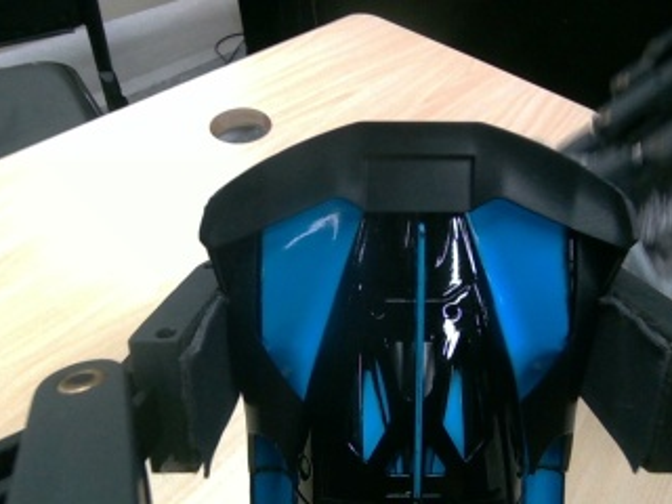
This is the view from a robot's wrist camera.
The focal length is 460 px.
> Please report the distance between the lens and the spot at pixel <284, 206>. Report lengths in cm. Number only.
6.8
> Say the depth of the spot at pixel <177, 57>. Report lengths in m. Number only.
1.678
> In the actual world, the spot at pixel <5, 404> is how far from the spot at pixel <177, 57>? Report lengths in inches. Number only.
67.0
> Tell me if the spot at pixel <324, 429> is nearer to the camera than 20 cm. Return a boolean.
True
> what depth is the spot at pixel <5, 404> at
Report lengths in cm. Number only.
22.4
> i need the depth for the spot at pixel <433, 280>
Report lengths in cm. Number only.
6.7
